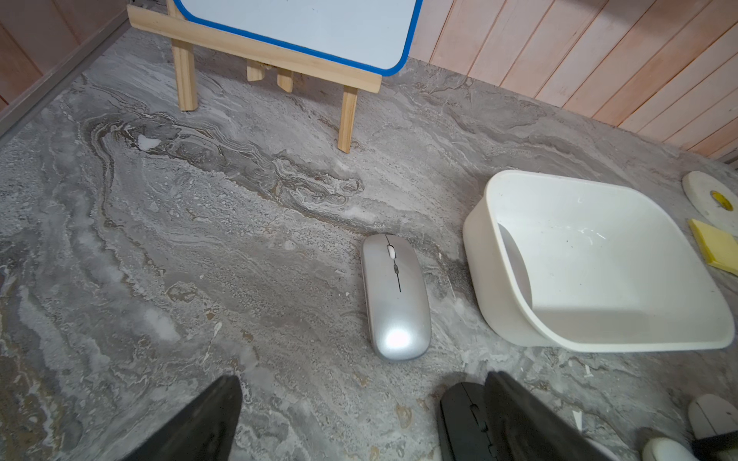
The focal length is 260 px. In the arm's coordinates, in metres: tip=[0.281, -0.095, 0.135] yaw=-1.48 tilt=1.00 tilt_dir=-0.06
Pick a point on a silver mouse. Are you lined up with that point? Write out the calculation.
Silver mouse: at (395, 294)
Where the gripper would land if lowered straight down: (327, 386)
Error right in the image ~ 0.050 m
Error up in the image ~ 0.064 m
Image right, in the arm's axes = (cos(yaw), sin(yaw)) = (cos(-1.48), sin(-1.48)) = (0.091, -0.996)
Image up, in the arm's axes = (-sin(yaw), cos(yaw)) = (0.996, 0.091)
Move = error right * image right + error up * image up = 0.050 * (0.091, -0.996) + 0.064 * (0.996, 0.091) = (0.068, -0.044) m
Target = tip + move = (0.281, -0.095) + (0.068, -0.044) = (0.349, -0.139) m
Distance to move = sqrt(0.068**2 + (-0.044)**2) = 0.081 m
Lined up (within 0.02 m)? 0.081 >= 0.02, so no
